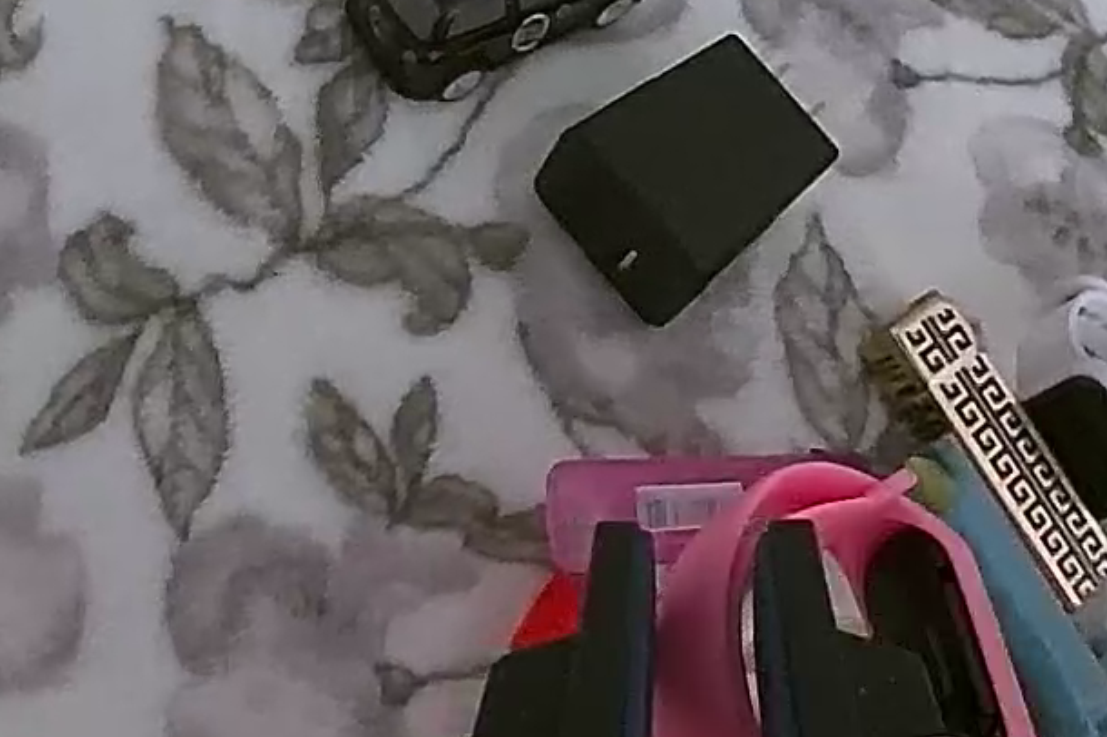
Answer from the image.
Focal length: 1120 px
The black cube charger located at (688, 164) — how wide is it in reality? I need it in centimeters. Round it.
4 cm.
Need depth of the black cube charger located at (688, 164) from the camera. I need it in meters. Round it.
0.23 m.
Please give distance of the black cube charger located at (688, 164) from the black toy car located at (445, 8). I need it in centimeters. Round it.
6 cm.
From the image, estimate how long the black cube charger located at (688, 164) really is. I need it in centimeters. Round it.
6 cm.
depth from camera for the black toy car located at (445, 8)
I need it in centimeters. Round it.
22 cm.
